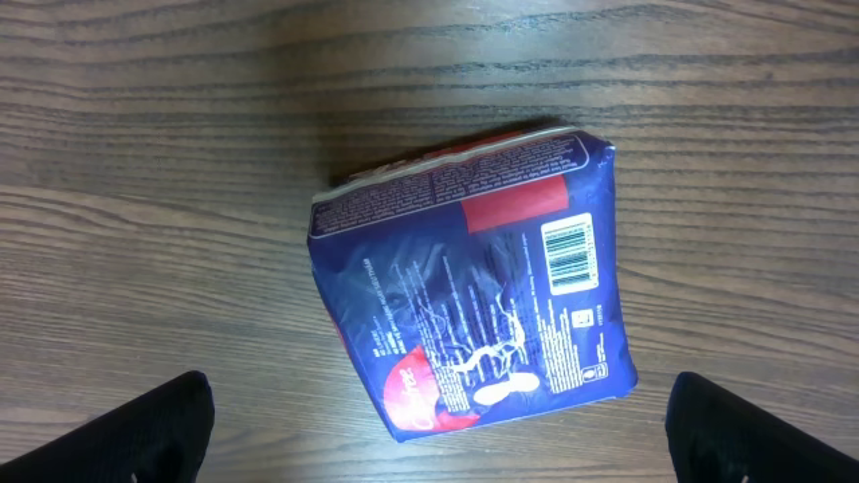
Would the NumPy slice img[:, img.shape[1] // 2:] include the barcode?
yes
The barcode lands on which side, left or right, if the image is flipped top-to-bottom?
right
